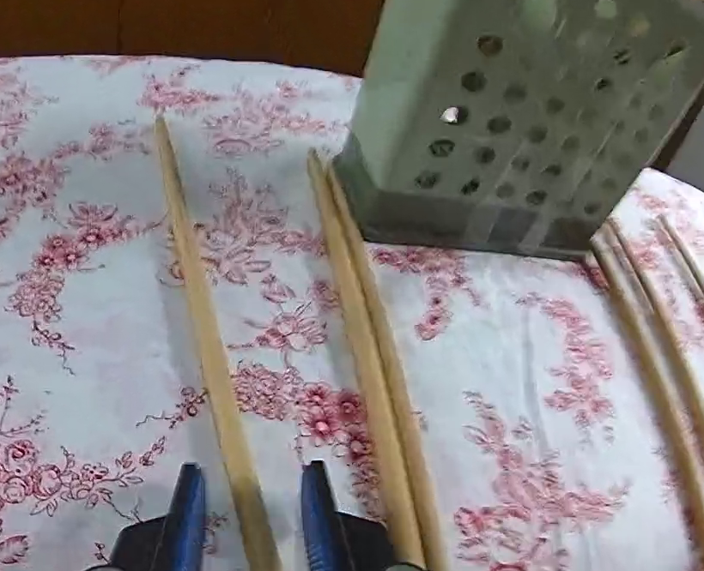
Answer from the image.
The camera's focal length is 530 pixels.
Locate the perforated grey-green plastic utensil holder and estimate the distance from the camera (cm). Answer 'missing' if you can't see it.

(531, 99), 17 cm

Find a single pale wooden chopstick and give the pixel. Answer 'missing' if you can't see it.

(231, 408)

